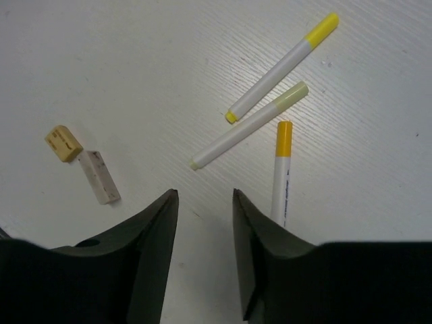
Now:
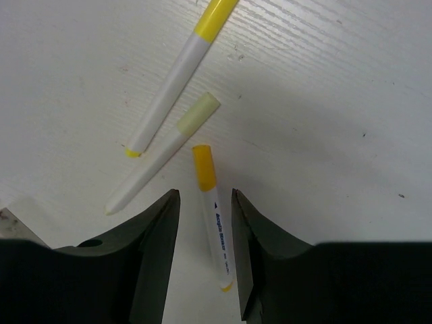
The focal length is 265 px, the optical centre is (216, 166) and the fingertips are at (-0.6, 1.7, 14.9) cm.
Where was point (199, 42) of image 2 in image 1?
[305, 46]
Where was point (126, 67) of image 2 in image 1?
[245, 57]
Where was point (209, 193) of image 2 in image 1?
[284, 159]
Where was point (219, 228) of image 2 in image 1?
[286, 194]
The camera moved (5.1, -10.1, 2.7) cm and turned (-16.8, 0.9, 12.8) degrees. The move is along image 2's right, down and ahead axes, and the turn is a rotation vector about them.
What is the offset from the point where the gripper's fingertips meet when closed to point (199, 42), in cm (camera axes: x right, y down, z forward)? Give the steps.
Match in image 1: (305, 46)
Lens distortion: small
With the camera's turn undone = (305, 46) rotated by (16.8, -0.9, -12.8) degrees = (275, -86)
Shift in y = -86 - 42 = -128 px
Pixels from centre = -86 - 166 = -252 px
Depth = (focal length × move down - pixels from centre × move ahead) / shift = (265 × (-10.1) - (-252) × 2.7) / (-128) = (-2676.5 - (-680.4)) / (-128) = -1996.1 / (-128) = 15.6 cm
Right of the camera = (x - centre x) × depth / focal length = (199 - 216) × 15.6 / 265 = -1.0 cm
Down from the camera = (y - centre y) × depth / focal length = (42 - 166) × 15.6 / 265 = -7.3 cm
Offset = (right, down, depth) - fingertips = (-1.0, -7.3, 15.6) - (-0.6, 1.7, 14.9) = (-0.4, -9.0, 0.7) cm
Is that point where the fingertips would close? no
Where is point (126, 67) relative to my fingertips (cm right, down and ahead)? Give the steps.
Match in image 1: (245, 57)
Lens distortion: small
With the camera's turn undone = (245, 57) rotated by (16.8, -0.9, -12.8) degrees = (207, -53)
Shift in y = -53 - 67 = -120 px
Pixels from centre = -53 - 166 = -219 px
Depth = (focal length × move down - pixels from centre × move ahead) / shift = (265 × (-10.1) - (-219) × 2.7) / (-120) = (-2676.5 - (-591.3)) / (-120) = -2085.2 / (-120) = 17.4 cm
Right of the camera = (x - centre x) × depth / focal length = (126 - 216) × 17.4 / 265 = -5.9 cm
Down from the camera = (y - centre y) × depth / focal length = (67 - 166) × 17.4 / 265 = -6.5 cm
Offset = (right, down, depth) - fingertips = (-5.9, -6.5, 17.4) - (-0.6, 1.7, 14.9) = (-5.3, -8.2, 2.5) cm
Is that point where the fingertips would close? no
